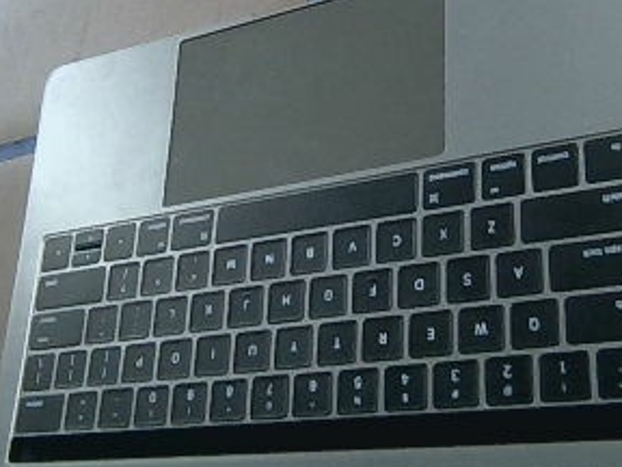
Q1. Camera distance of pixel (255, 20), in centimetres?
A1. Looks like 45 cm.

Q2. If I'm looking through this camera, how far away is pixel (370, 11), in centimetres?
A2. 42 cm, roughly.

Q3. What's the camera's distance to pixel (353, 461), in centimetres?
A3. It's about 36 cm away.

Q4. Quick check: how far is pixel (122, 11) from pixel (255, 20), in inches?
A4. Close to 4 in.

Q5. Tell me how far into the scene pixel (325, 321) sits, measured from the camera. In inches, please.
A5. Looks like 15 in.

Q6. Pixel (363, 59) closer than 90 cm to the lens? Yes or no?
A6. Yes.

